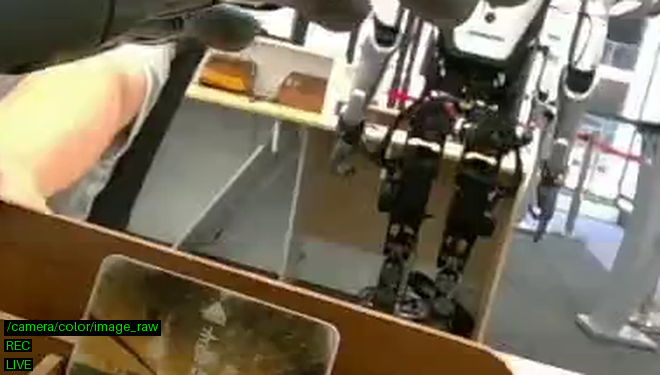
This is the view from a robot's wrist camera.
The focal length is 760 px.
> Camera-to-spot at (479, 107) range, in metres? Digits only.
2.08
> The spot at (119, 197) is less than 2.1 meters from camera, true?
yes
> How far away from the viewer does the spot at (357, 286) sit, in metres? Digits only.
2.90
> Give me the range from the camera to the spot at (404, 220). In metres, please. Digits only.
2.18
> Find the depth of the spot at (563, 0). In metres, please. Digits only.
2.05
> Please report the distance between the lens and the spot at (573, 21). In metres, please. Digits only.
2.02
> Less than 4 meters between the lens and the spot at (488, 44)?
yes
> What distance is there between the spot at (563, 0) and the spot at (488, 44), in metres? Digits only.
0.27
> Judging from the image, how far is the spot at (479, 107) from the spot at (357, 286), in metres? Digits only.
1.06
